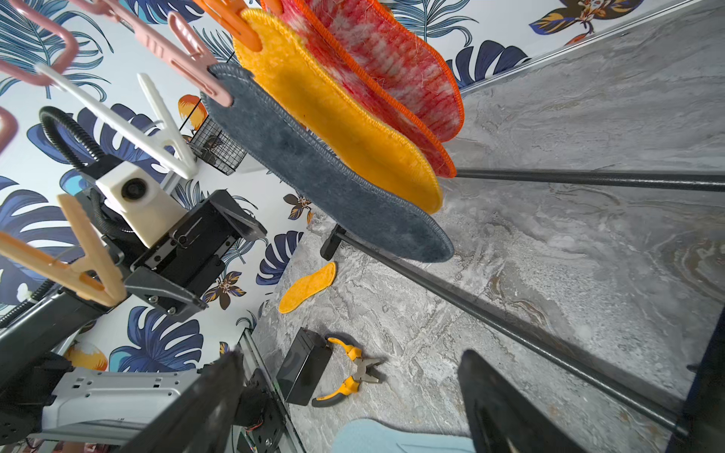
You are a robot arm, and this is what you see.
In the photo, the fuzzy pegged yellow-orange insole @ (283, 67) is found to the left of the gripper.
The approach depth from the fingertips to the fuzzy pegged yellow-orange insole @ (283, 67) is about 0.15 metres.
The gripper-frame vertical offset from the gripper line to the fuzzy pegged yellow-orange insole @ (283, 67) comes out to 0.10 metres up.
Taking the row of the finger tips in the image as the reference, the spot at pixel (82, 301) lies above it.
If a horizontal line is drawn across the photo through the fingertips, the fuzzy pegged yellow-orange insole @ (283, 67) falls above it.
